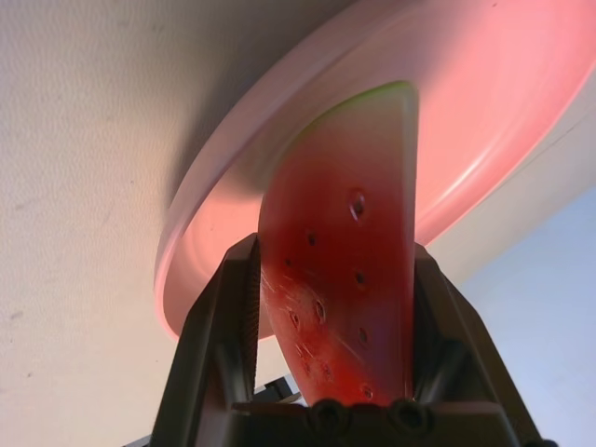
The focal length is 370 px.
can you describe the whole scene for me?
a dark gripper has a red watermelon wedge with dark seeds and a thin green edge between its fingers. behind it is a pink round dish sitting on a pale, lightly speckled surface. there's a plain bluish-white area off to the lower right.
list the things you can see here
a watermelon wedge, a pink plate or shallow bowl, dark gripper fingers and a pale surface.
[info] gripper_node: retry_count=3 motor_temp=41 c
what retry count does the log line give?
the log line gives a retry count of 3.
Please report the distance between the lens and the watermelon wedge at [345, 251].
approximately 10.1 cm
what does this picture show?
a dark gripper is holding a red watermelon wedge, likely a toy, over a pink plate or shallow bowl.
